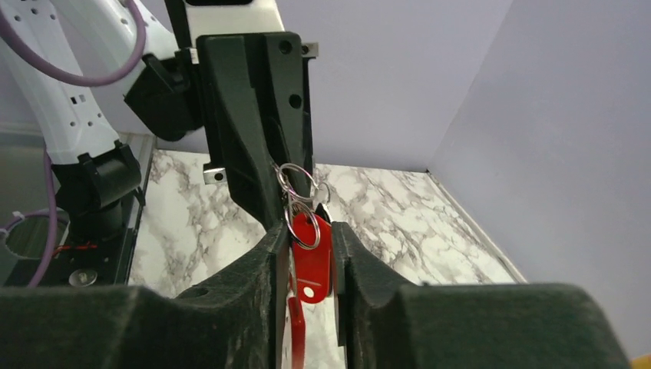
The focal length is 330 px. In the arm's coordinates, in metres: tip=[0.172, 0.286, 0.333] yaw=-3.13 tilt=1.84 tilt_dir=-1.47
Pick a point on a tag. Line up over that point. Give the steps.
Tag: at (310, 259)
Spot straight below the gripper: (311, 230)
Offset right in the picture ≈ 0.002 m
Offset up in the picture ≈ -0.010 m
Picture right, in the arm's axes = (cos(yaw), sin(yaw)) = (cos(-3.13), sin(-3.13)) = (-1.000, -0.012)
Picture up, in the arm's axes = (-sin(yaw), cos(yaw)) = (0.012, -1.000)
Move = offset right · picture right + offset up · picture up = 0.002 · (-1.000, -0.012) + (-0.010) · (0.012, -1.000) = (-0.002, 0.010) m
Goal = tip + move = (0.172, 0.286) + (-0.002, 0.010) = (0.170, 0.296) m
Distance to move = √((-0.002)² + 0.010²) = 0.010 m
Lined up to begin with (within 0.02 m)? 0.010 < 0.02, so yes
